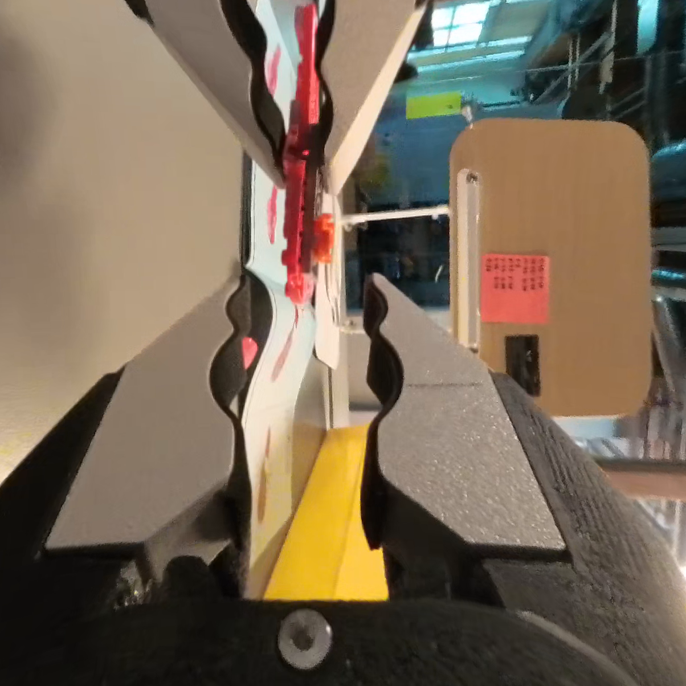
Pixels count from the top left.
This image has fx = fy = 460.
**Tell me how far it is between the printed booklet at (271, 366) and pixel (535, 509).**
0.239 meters.

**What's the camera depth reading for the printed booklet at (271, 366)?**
0.298 meters.

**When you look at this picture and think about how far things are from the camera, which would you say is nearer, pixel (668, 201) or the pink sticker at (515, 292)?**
The pink sticker at (515, 292).

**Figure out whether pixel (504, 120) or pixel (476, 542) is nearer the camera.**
Pixel (476, 542).

